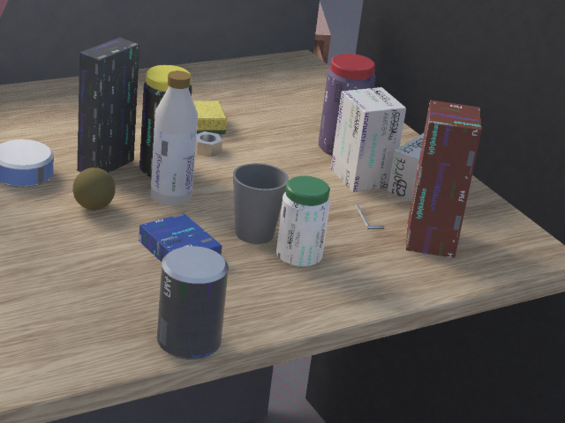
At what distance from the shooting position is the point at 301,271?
1.544 metres

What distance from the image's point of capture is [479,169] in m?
2.009

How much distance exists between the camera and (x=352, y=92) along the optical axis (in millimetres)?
1732

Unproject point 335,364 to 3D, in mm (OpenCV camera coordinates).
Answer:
(111, 324, 2552)

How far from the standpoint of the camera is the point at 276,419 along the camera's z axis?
262.2 centimetres

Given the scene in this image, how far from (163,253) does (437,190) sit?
1.192 feet

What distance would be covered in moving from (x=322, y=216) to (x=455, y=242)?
0.200 metres

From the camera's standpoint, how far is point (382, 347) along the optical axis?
2372mm

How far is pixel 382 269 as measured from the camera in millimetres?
1570

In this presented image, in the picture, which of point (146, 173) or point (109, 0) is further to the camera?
point (109, 0)

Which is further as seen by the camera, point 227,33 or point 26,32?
point 227,33

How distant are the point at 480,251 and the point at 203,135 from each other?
18.00 inches

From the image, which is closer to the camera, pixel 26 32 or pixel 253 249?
pixel 253 249

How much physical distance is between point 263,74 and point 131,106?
426 mm

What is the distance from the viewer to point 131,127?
1.722 meters

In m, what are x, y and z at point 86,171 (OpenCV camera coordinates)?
(-0.260, -0.053, 1.600)

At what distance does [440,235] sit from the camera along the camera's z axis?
1.599m
